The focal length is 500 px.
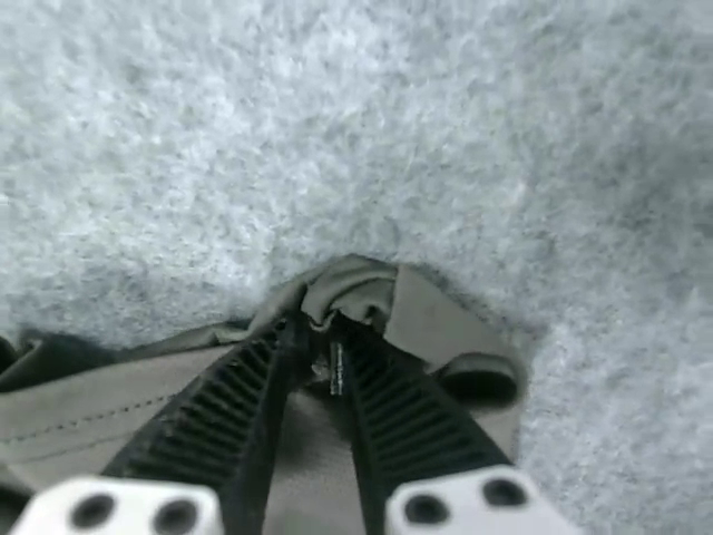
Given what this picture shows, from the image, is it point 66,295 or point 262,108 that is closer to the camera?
point 262,108

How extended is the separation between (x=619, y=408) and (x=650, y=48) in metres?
0.092

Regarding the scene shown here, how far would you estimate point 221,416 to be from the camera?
0.096 m

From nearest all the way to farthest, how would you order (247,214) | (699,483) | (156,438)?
(156,438) → (247,214) → (699,483)

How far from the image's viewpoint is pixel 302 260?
11.8 centimetres

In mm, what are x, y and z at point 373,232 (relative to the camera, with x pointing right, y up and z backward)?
(5, 6, -114)

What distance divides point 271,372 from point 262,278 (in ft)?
0.080

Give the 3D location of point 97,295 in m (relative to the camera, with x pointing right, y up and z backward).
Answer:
(-0.063, -0.009, -0.127)

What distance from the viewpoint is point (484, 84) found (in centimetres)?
9.7

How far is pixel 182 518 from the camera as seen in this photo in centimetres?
7.4

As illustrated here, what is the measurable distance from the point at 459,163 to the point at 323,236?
34 millimetres

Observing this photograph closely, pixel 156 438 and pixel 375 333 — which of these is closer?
pixel 156 438

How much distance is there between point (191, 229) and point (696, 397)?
5.36 inches

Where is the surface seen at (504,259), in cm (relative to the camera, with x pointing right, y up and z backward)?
(3.5, 0.0, -11.6)

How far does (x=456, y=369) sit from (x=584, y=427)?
5.4 cm

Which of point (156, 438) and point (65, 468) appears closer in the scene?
point (156, 438)

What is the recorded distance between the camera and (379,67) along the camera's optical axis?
0.316 ft

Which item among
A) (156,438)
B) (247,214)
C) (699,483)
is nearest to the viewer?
(156,438)

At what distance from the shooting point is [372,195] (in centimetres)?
10.9

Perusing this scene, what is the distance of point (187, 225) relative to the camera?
115 millimetres

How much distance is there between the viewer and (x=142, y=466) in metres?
0.082

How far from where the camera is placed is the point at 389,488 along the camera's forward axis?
81 millimetres

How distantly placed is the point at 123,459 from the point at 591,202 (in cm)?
10.2
